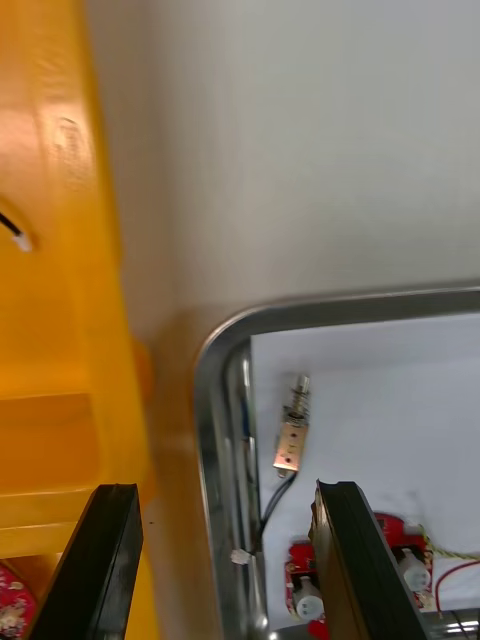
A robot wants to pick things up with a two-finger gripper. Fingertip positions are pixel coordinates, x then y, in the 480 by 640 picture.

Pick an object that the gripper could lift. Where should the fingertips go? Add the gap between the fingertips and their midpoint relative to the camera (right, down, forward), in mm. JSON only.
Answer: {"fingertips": [[256, 424], [320, 436]], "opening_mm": 36, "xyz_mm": [31, 64, 210]}

